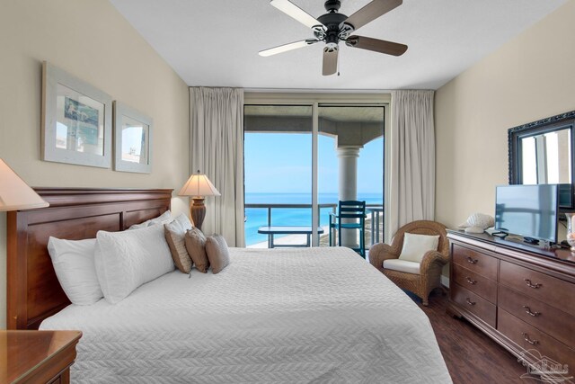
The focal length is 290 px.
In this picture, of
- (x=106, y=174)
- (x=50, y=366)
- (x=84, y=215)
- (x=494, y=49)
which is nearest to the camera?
(x=50, y=366)

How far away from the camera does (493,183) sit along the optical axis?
10.4 ft

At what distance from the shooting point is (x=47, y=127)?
1.67 meters

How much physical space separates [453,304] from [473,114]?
7.13ft

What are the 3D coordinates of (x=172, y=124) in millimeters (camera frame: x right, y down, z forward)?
(-1435, -844, 3695)

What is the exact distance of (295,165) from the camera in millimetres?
4883

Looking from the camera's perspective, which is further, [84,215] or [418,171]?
[418,171]

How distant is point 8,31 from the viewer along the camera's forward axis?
4.78 feet

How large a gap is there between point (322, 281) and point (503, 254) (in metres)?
1.50

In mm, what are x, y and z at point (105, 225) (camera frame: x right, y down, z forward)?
(-1334, 244, 2162)

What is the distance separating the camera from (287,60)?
131 inches

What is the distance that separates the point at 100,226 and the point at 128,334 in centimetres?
94

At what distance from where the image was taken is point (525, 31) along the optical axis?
2713 millimetres

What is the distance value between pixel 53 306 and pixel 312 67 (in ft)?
10.6

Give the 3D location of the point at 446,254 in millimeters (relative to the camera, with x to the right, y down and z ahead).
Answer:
(1955, 764, 3637)

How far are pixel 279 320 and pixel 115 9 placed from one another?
270cm

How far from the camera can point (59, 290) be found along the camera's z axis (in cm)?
171

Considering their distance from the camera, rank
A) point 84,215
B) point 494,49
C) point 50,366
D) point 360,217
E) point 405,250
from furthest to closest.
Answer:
point 360,217
point 405,250
point 494,49
point 84,215
point 50,366

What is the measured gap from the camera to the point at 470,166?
3.58 metres

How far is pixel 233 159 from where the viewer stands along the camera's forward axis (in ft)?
14.1

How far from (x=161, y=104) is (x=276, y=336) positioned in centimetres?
284

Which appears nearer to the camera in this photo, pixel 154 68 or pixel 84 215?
pixel 84 215

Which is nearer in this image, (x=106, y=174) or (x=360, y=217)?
(x=106, y=174)
